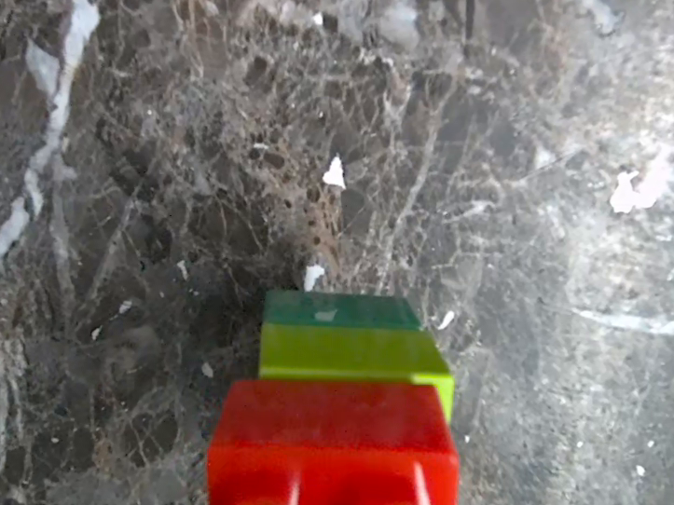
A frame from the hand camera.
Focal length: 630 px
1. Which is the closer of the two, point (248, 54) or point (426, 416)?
point (426, 416)
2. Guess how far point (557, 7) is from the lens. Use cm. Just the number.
16.5
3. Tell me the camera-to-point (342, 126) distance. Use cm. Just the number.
17.1
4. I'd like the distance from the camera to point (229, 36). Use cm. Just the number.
16.6
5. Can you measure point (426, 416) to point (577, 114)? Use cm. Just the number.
11.2
